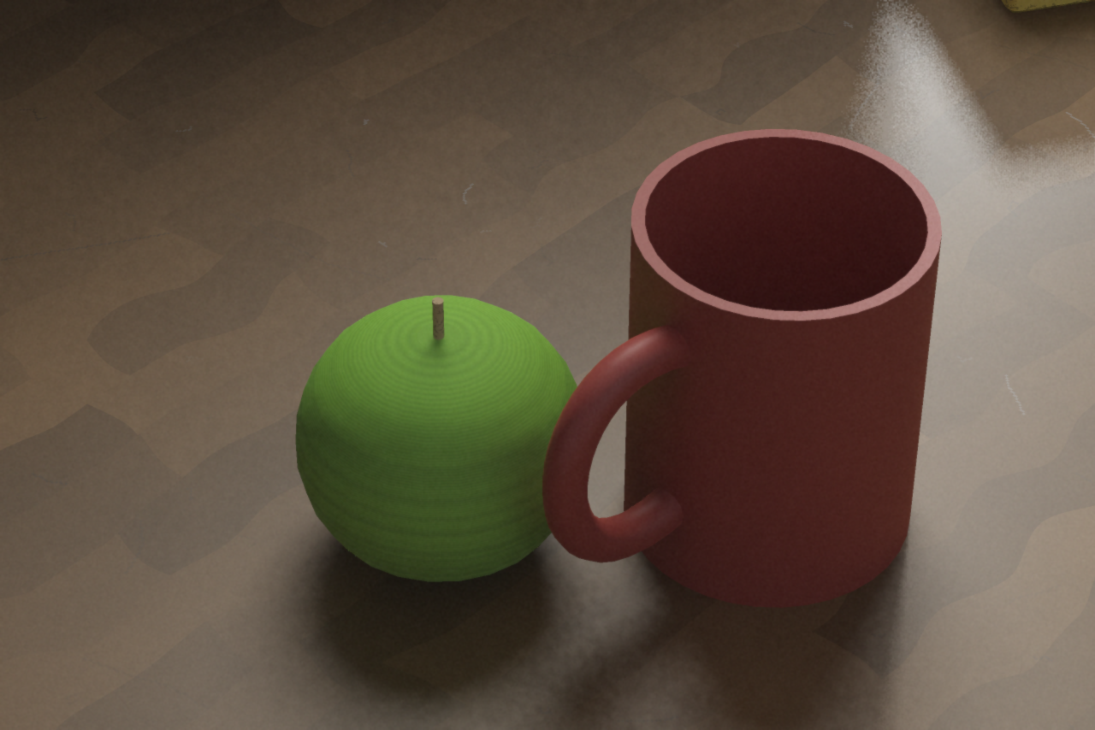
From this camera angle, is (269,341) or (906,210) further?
(269,341)

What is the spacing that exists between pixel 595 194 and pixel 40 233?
0.147 meters

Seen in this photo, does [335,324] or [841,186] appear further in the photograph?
[335,324]

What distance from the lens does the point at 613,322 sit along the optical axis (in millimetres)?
773

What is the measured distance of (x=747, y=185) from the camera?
2.291ft

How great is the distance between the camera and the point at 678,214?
692mm

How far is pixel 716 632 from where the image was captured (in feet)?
2.267

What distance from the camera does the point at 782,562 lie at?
68.7 centimetres

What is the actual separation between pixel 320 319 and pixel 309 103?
93mm

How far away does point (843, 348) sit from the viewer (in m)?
0.648

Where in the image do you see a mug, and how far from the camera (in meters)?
[756,396], 0.656 meters

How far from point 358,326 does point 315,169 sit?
0.144 metres

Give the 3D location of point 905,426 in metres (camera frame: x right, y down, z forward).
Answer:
(0.080, 0.014, 0.680)

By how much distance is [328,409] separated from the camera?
67.3 centimetres

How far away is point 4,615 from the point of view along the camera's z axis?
69.4 cm

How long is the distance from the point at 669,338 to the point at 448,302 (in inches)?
2.34

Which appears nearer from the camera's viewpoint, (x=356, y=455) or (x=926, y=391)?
(x=356, y=455)

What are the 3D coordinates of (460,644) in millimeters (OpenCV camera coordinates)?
(-20, 63, 688)
